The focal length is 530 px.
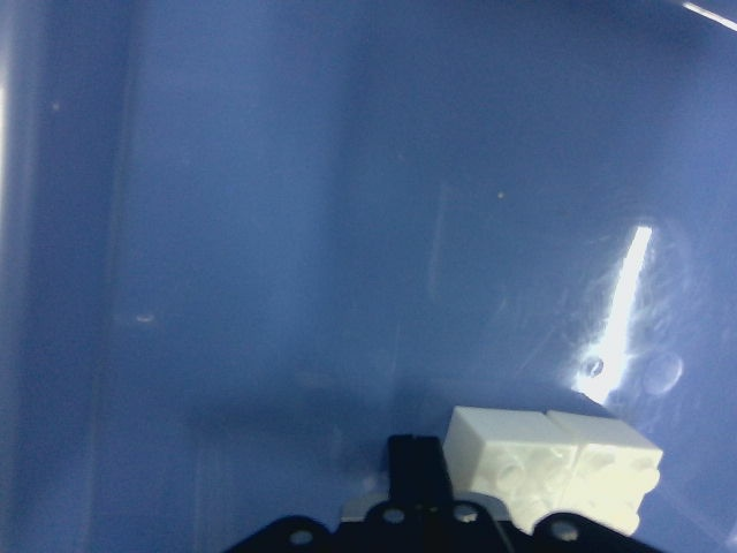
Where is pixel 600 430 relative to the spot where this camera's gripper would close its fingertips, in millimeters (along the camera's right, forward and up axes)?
(59, 6, 10)

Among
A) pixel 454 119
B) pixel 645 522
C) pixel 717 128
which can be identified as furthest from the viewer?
pixel 645 522

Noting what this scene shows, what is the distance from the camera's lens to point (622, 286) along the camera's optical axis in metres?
0.168

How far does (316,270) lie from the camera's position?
137 millimetres

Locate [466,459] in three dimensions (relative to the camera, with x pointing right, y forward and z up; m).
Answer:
(0.027, 0.151, -0.051)

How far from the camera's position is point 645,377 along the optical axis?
182 millimetres

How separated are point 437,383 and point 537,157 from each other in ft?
0.230

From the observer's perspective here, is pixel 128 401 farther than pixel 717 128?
No

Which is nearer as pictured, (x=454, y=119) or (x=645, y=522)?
(x=454, y=119)

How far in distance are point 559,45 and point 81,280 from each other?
131 millimetres

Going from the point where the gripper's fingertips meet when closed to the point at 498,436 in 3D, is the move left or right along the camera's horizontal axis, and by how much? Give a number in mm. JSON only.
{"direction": "right", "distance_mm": 23}

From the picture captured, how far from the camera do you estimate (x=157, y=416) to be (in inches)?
5.35

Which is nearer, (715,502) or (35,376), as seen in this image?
(35,376)

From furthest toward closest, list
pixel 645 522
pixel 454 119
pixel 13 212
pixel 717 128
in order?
pixel 645 522 > pixel 717 128 > pixel 454 119 > pixel 13 212

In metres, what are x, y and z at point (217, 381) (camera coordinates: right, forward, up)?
(-0.040, 0.138, -0.027)

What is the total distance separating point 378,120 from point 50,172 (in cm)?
7.4

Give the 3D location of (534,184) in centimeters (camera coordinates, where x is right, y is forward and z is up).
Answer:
(4.5, 14.9, 2.6)

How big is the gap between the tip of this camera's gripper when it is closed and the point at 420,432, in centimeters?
1.1

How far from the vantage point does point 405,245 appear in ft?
0.468

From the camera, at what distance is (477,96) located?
0.137 metres

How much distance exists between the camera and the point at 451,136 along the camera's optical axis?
13.8 cm

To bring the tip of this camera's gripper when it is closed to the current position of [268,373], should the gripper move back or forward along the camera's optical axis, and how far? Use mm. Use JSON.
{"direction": "back", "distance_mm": 19}

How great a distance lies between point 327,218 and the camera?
0.440 ft

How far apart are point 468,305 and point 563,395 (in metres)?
0.050

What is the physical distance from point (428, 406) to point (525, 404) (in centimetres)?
3.4

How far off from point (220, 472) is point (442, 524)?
6.6cm

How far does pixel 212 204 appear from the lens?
0.125 m
